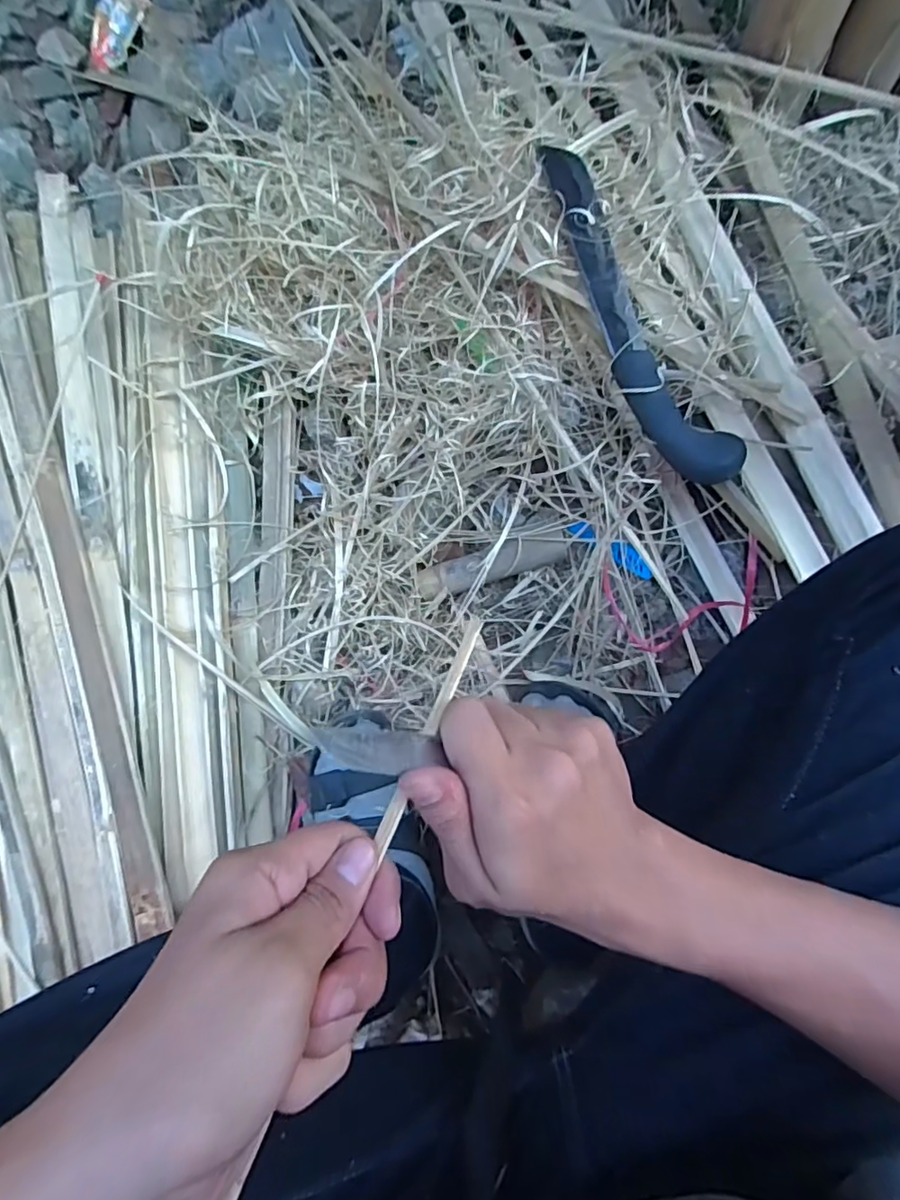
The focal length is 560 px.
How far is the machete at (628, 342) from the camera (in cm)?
52.0
